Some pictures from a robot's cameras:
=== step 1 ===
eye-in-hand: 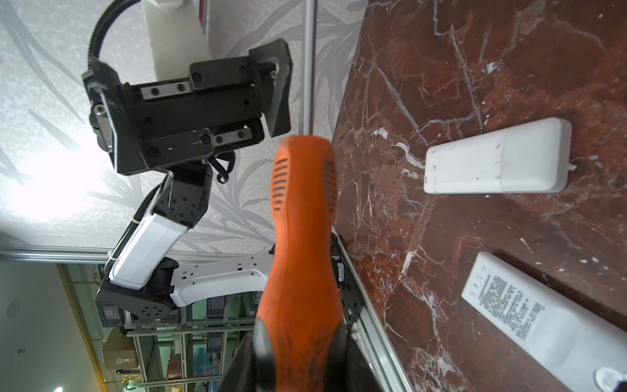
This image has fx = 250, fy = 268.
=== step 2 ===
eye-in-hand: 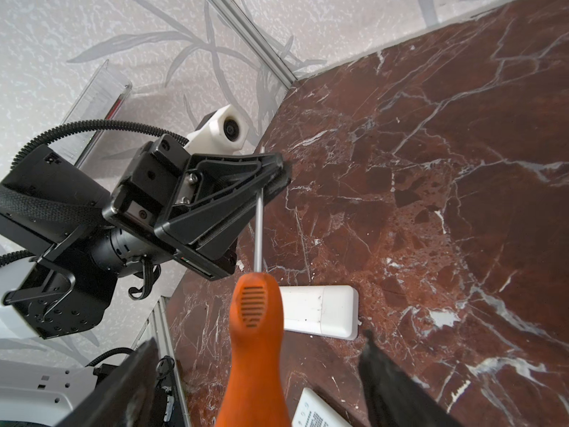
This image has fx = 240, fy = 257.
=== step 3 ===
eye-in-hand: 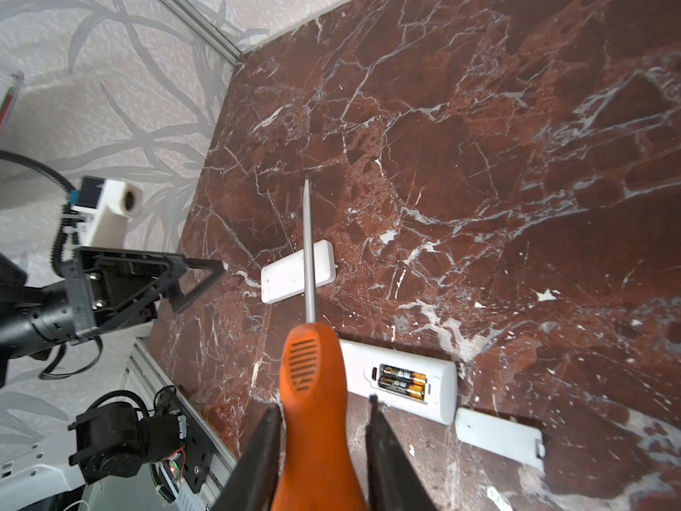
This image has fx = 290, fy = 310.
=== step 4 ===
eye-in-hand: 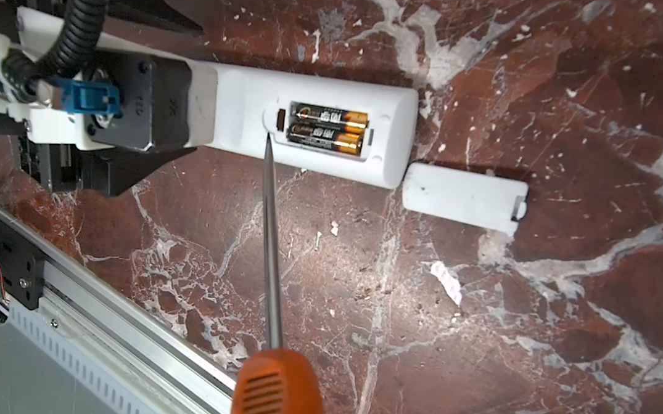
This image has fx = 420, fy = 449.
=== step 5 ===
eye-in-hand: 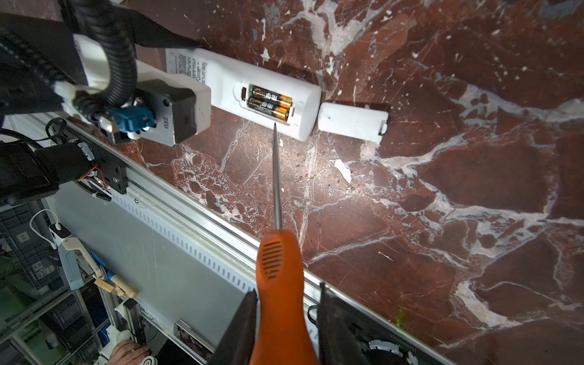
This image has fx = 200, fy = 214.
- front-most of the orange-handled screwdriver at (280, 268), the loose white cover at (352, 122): the orange-handled screwdriver
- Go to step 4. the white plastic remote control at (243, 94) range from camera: 10 inches
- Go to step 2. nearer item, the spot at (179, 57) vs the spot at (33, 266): the spot at (33, 266)
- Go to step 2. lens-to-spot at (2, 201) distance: 5 inches
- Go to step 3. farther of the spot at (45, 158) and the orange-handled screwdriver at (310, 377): the spot at (45, 158)
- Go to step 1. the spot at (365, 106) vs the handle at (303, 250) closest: the handle at (303, 250)
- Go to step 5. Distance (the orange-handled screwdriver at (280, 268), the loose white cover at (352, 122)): 6 inches
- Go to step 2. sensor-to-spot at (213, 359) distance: 16 inches
